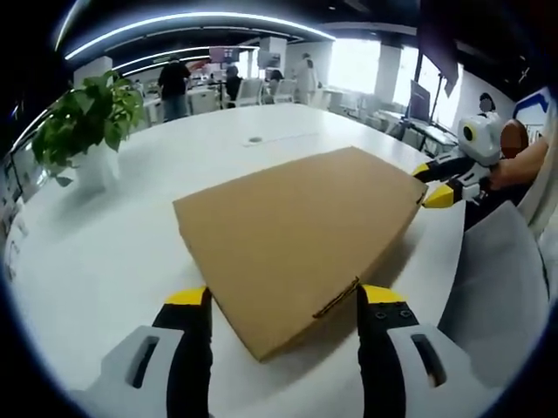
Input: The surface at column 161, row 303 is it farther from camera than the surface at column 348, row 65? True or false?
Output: False
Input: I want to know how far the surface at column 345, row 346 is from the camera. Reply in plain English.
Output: It's roughly 5.6 inches from the lens.
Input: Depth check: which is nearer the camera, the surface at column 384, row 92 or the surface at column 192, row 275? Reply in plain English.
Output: The surface at column 192, row 275, it seems.
